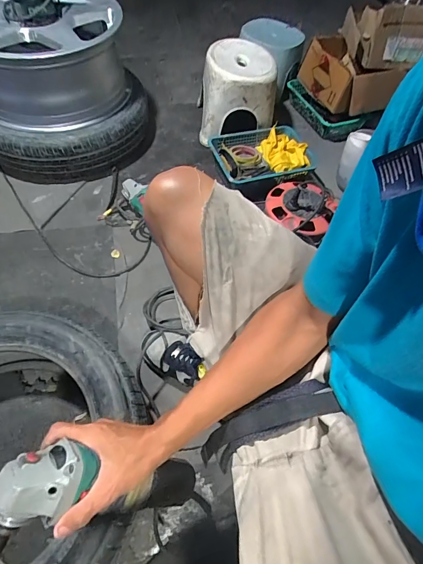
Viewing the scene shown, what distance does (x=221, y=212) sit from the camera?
17.37 inches

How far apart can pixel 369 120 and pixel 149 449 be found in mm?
1300

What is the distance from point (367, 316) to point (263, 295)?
15.5cm

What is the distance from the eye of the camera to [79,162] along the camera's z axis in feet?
3.37

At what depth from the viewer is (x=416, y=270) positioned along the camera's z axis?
272mm

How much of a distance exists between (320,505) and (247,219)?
1.062 ft

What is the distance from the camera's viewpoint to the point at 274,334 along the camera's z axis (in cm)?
41.3

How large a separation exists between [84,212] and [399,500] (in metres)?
0.97

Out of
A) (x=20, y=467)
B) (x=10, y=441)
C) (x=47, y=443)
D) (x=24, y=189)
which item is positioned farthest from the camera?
(x=24, y=189)

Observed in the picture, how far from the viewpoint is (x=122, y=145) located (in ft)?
3.53

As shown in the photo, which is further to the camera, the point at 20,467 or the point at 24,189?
the point at 24,189

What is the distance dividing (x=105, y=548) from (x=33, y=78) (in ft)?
3.35

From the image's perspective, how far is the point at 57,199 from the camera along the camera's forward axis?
1065mm

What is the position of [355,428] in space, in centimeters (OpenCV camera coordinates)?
(14.8, 15.1, 35.8)

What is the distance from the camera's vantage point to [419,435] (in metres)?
0.30

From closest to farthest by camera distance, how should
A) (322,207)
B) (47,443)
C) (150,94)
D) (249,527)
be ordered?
(249,527) < (47,443) < (322,207) < (150,94)

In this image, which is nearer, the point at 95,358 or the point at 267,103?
the point at 95,358

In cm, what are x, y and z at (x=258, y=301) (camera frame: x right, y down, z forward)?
(6.2, 2.6, 46.2)

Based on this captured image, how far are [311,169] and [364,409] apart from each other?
0.86 meters

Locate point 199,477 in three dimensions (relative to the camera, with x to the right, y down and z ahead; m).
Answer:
(-0.023, 0.375, 0.668)

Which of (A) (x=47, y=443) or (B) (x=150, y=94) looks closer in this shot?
(A) (x=47, y=443)

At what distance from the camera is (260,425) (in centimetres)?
40.1

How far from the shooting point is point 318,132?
1.27 metres
